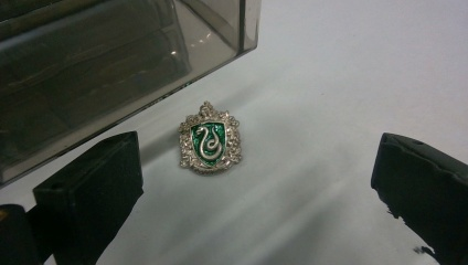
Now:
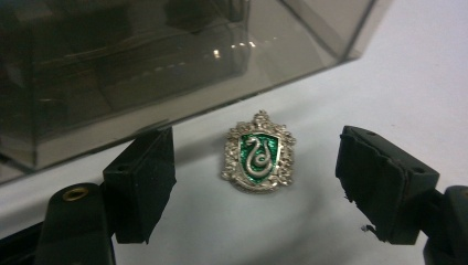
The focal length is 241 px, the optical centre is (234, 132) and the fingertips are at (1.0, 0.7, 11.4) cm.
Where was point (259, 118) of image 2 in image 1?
[204, 109]
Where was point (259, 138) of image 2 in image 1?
[207, 126]
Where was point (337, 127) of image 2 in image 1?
[276, 103]
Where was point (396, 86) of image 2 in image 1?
[322, 60]
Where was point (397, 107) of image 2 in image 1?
[325, 78]
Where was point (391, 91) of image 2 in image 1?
[318, 64]
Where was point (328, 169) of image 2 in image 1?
[272, 141]
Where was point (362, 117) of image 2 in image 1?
[296, 92]
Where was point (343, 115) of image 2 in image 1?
[281, 92]
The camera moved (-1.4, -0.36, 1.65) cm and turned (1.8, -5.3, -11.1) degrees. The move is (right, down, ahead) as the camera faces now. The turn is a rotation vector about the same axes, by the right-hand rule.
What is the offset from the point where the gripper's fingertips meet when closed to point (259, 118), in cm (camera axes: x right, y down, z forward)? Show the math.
In image 1: (204, 109)
Lens distortion: small
Without the rotation = (204, 109) rotated by (-1.8, 5.3, 11.1) degrees = (231, 114)
Shift in x = 231 - 259 = -28 px
Pixels from centre = 231 - 234 = -3 px
Depth = (focal length * move right - pixels from centre * move ahead) / shift = (241 * (-1.4) - (-3) * 1.65) / (-28) = (-337.4 - (-4.95)) / (-28) = -332.45 / (-28) = 11.9 cm
Right of the camera = (x - centre x) * depth / focal length = (259 - 234) * 11.9 / 241 = 1.2 cm
Down from the camera = (y - centre y) * depth / focal length = (118 - 132) * 11.9 / 241 = -0.7 cm
From the fingertips = (right, down, depth) - fingertips = (1.2, -0.7, 11.9) - (1.0, 0.7, 11.4) = (0.2, -1.4, 0.5) cm
Between the fingers? maybe
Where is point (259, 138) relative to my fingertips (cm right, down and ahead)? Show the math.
In image 1: (207, 126)
Lens distortion: small
Without the rotation = (207, 126) rotated by (-1.8, 5.3, 11.1) degrees = (230, 131)
Shift in x = 230 - 259 = -29 px
Pixels from centre = 230 - 234 = -4 px
Depth = (focal length * move right - pixels from centre * move ahead) / shift = (241 * (-1.4) - (-4) * 1.65) / (-29) = (-337.4 - (-6.6)) / (-29) = -330.8 / (-29) = 11.4 cm
Right of the camera = (x - centre x) * depth / focal length = (259 - 234) * 11.4 / 241 = 1.2 cm
Down from the camera = (y - centre y) * depth / focal length = (138 - 132) * 11.4 / 241 = 0.3 cm
From the fingertips = (right, down, depth) - fingertips = (1.2, 0.3, 11.4) - (1.0, 0.7, 11.4) = (0.2, -0.4, 0.0) cm
Between the fingers? yes
